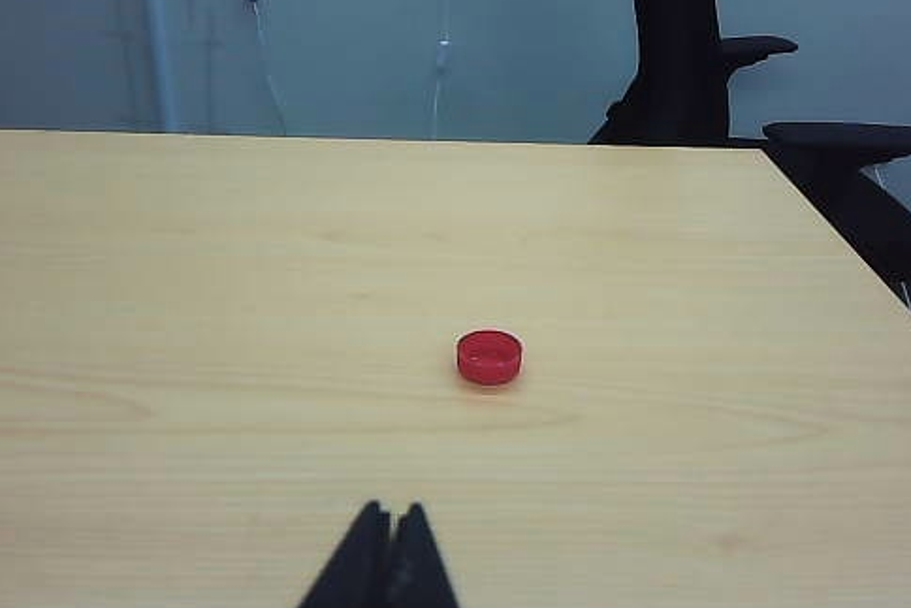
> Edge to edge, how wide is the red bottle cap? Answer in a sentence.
It measures about 3.0 centimeters.
